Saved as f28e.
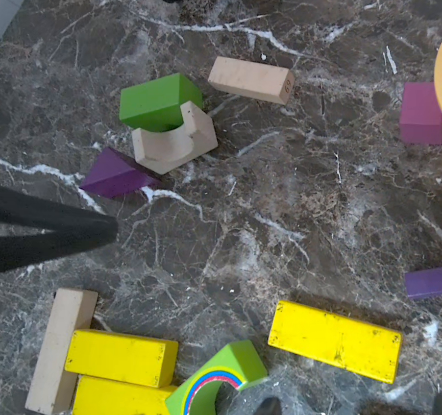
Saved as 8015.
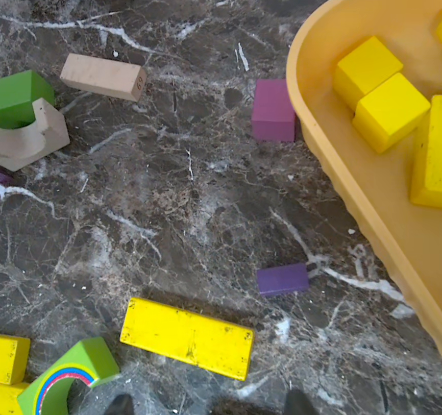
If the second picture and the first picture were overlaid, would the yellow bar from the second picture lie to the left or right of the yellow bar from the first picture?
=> left
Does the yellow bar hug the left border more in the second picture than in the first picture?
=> yes
